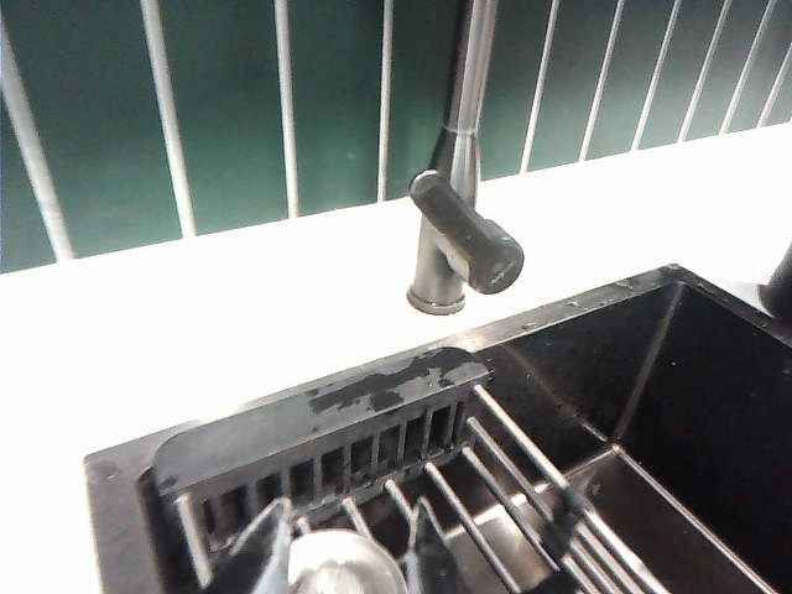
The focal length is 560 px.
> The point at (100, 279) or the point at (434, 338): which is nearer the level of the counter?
point at (434, 338)
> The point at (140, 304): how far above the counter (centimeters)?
1.9
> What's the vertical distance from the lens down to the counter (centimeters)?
26.0
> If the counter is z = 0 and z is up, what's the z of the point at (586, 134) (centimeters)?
9.0
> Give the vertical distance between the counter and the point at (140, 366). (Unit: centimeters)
0.0
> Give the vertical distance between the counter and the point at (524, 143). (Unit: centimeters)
8.9
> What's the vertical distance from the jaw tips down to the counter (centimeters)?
17.4
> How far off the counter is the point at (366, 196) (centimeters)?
6.6
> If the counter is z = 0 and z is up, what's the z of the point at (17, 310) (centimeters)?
3.5
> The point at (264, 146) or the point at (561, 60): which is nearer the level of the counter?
point at (264, 146)
